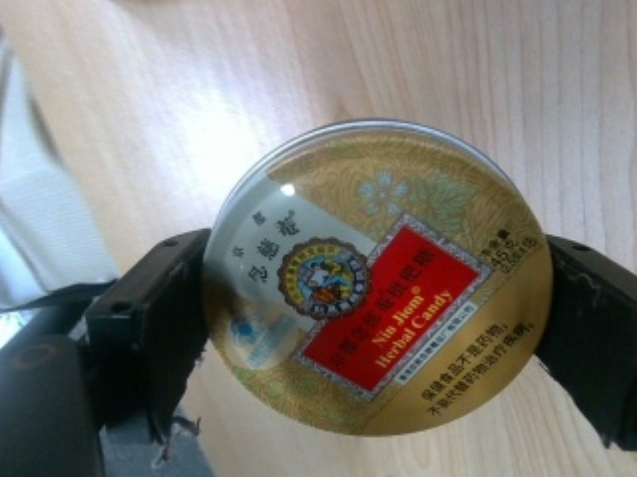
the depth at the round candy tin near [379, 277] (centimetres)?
8.0 cm.
